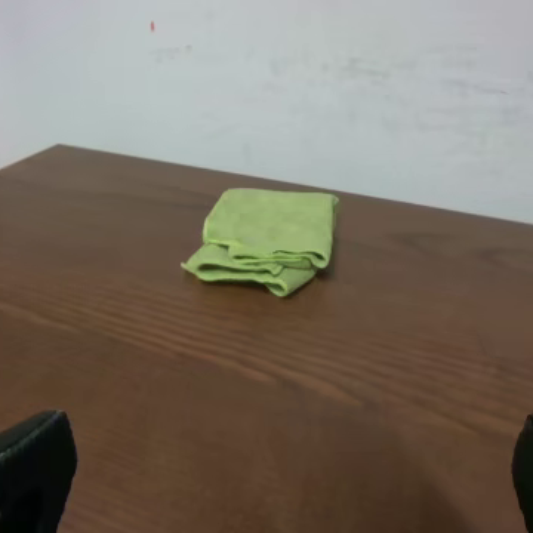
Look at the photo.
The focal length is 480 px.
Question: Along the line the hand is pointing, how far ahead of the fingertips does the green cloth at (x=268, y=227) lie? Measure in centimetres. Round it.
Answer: 35

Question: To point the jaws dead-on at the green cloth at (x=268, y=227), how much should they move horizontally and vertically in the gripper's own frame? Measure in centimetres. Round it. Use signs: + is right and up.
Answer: -2, -9

